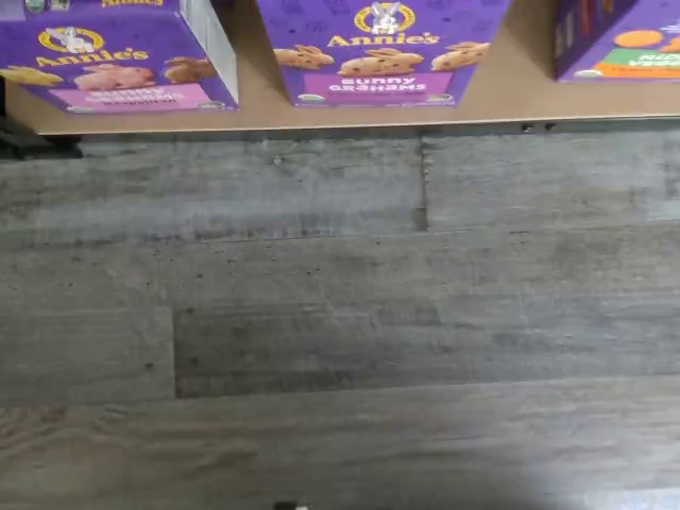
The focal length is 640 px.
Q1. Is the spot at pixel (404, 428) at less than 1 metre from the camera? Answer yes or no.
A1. yes

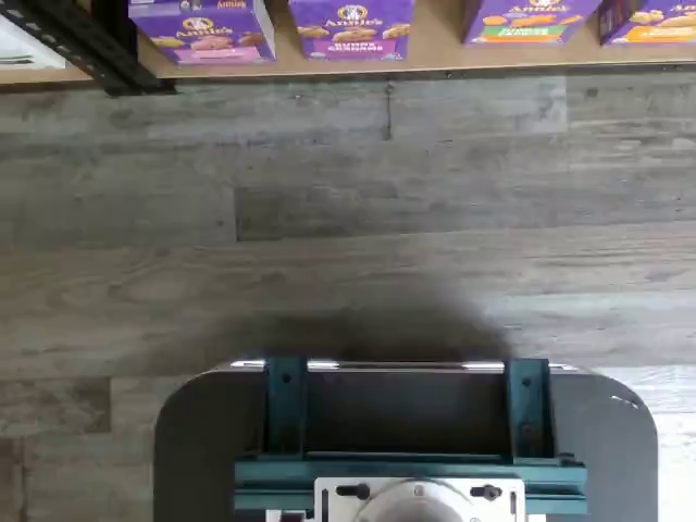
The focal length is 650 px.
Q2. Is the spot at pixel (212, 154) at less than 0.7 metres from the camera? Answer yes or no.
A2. no

